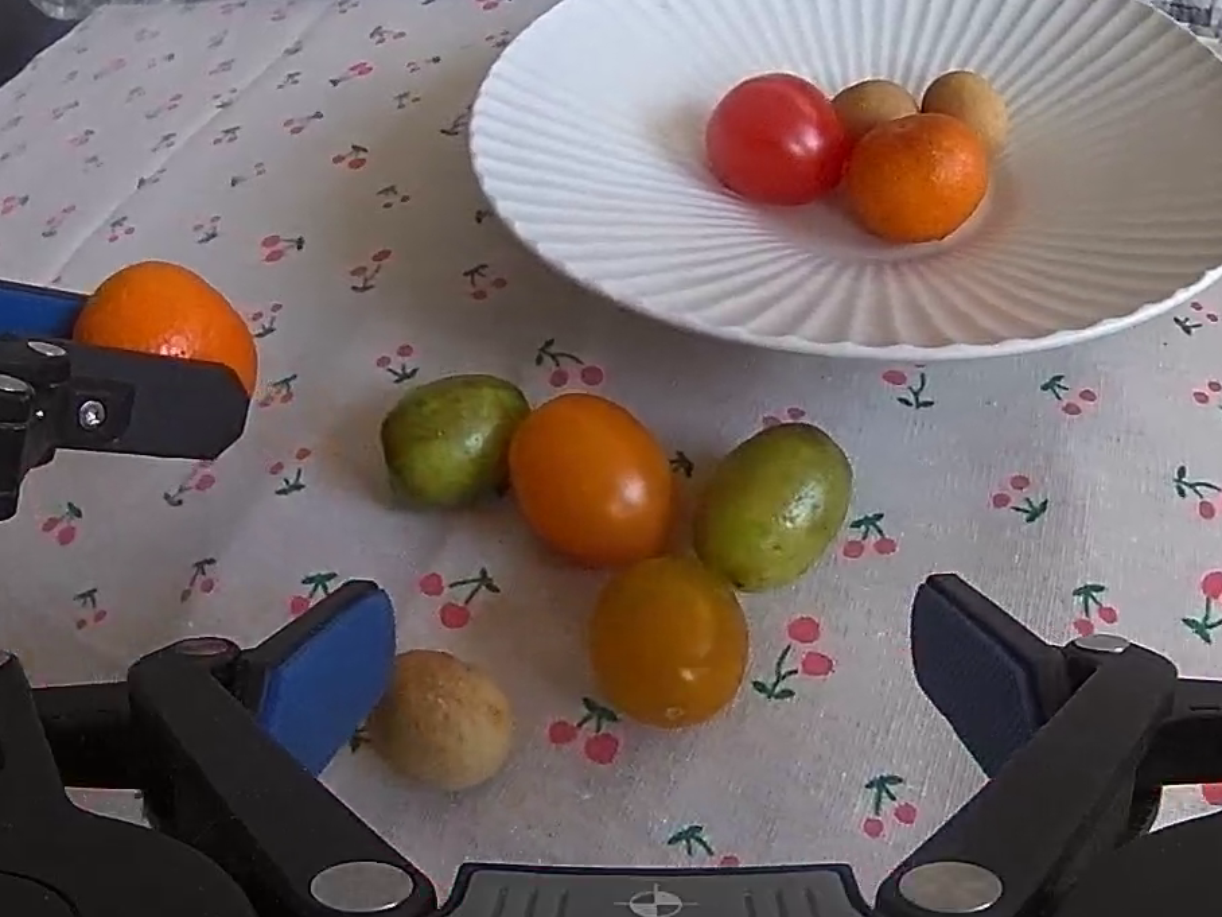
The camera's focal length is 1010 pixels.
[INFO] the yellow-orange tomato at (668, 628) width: 2.8cm.
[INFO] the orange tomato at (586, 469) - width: 3.3cm.
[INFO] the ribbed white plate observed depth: 24.4cm.
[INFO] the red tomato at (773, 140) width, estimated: 3.8cm.
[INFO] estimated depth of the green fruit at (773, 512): 18.6cm.
